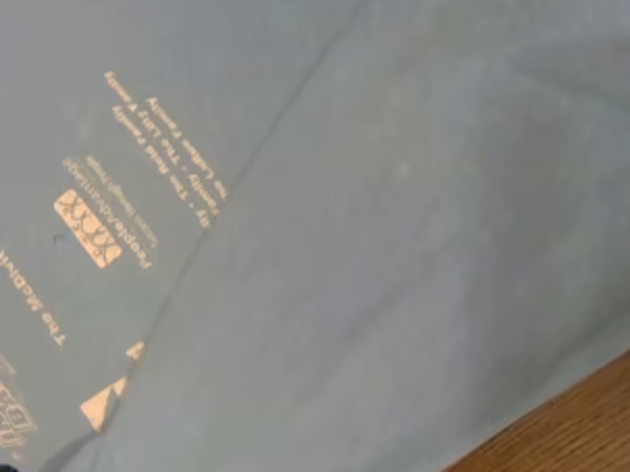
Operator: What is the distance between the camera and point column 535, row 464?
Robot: 26.7 centimeters.
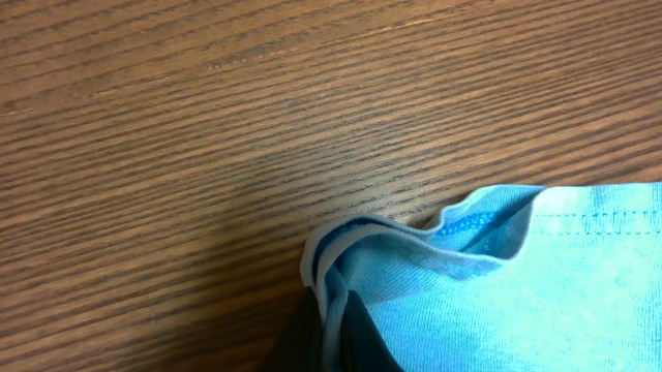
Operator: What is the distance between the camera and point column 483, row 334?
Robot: 10.1 centimeters.
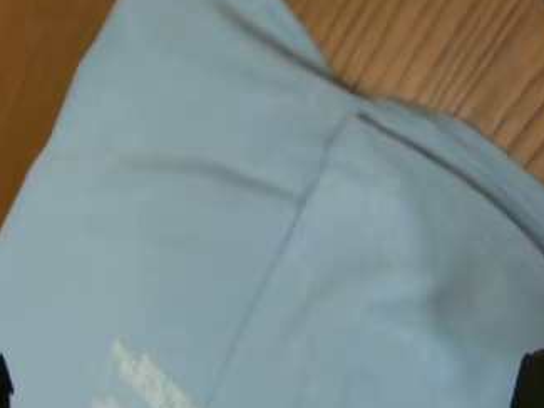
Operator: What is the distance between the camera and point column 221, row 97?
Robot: 31.7 centimeters.
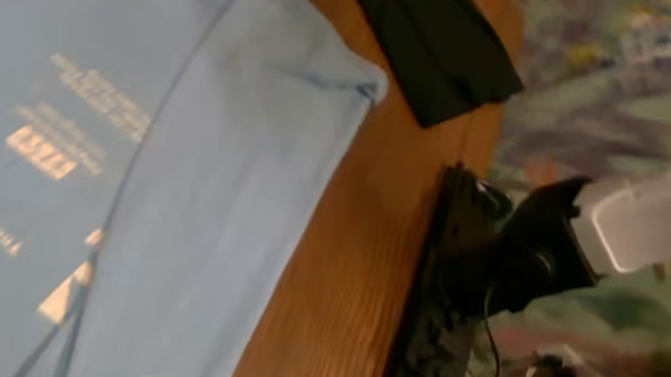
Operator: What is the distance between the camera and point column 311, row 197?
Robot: 47.9 centimeters.
